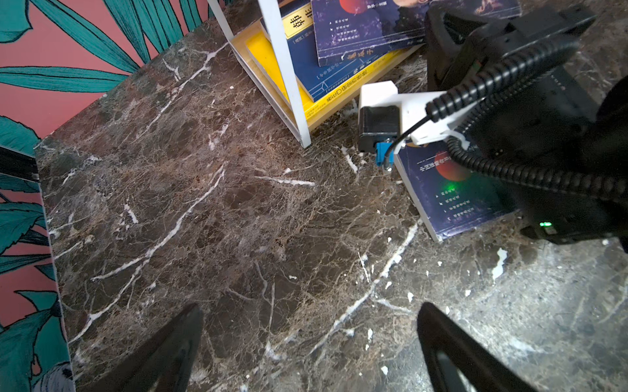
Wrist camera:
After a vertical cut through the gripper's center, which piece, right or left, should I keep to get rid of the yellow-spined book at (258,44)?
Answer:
right
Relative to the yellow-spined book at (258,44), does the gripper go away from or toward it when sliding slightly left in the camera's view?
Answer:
toward
